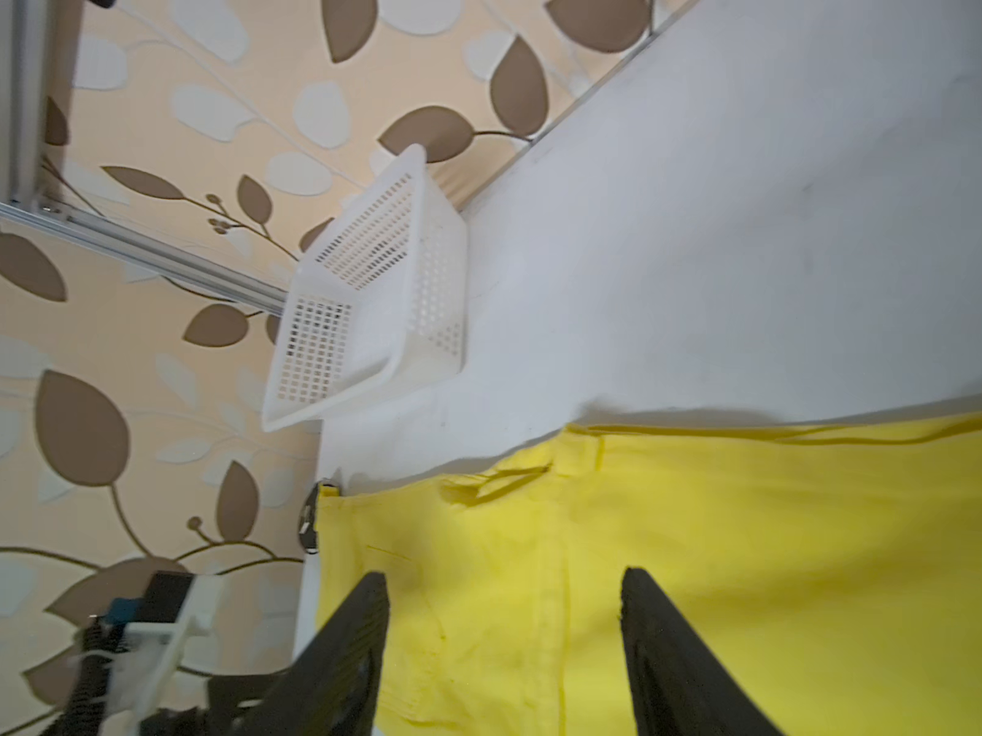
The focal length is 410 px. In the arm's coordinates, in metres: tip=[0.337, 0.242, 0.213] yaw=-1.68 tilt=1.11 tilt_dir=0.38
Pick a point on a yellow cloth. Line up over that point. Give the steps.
Yellow cloth: pixel (864, 560)
Spot straight below the gripper: (749, 578)
Offset right in the image: about 0.051 m
Offset up in the image: about 0.007 m
Image right, in the arm's axes = (cos(yaw), sin(yaw)) = (cos(-1.68), sin(-1.68)) = (-0.109, -0.994)
Image up, in the arm's axes = (-sin(yaw), cos(yaw)) = (0.994, -0.109)
Move = offset right * image right + offset up * image up = 0.051 * (-0.109, -0.994) + 0.007 * (0.994, -0.109) = (0.001, -0.051) m
Goal = tip + move = (0.337, 0.242) + (0.001, -0.051) = (0.338, 0.191) m
Distance to move = sqrt(0.001^2 + (-0.051)^2) = 0.051 m
Lined up already (within 0.02 m)? 0.051 >= 0.02, so no
